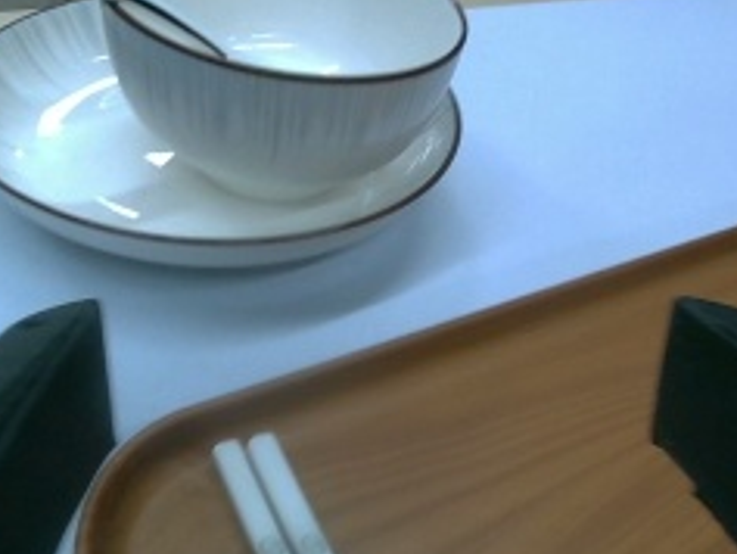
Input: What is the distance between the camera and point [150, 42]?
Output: 17.5 centimeters
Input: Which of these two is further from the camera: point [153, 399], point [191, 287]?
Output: Point [191, 287]
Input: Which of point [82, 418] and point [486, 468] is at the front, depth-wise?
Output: Point [82, 418]
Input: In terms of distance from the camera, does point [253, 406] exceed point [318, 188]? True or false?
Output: False
